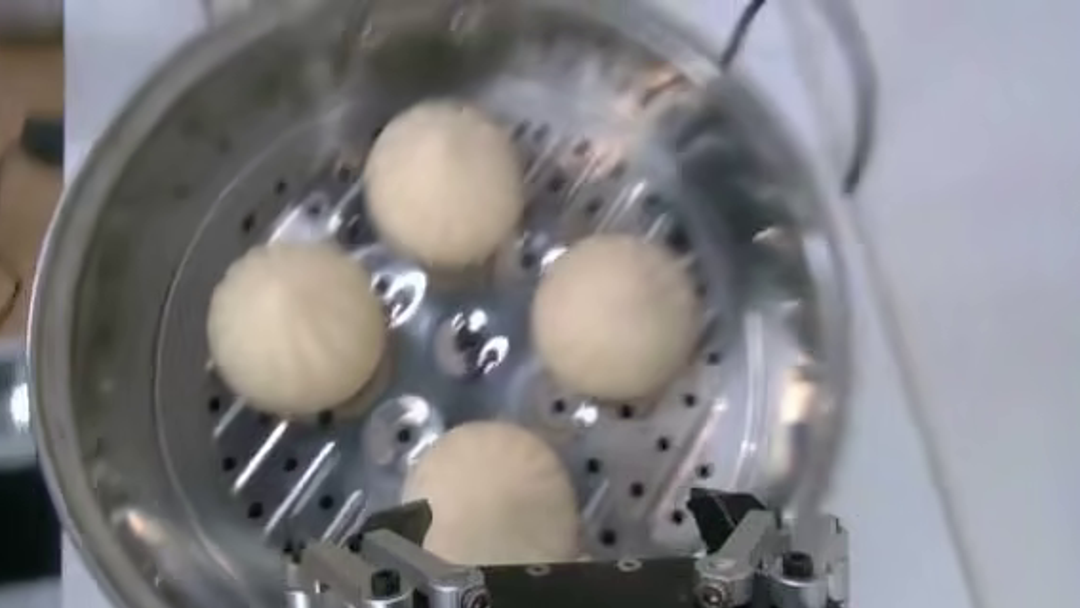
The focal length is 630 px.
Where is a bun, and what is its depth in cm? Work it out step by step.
Position in the image: (444, 180)
Opposite edges: (374, 147), (519, 219)
Apparent span = sqrt((519 - 374)^2 + (219 - 147)^2) = 162 px
True span ≈ 7.1 cm
Depth = focal length * true span / apparent span = 630 * 7.1 / 162 = 27.6 cm
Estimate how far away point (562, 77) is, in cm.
31.3
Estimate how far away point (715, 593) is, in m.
0.146
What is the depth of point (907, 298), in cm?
48.1
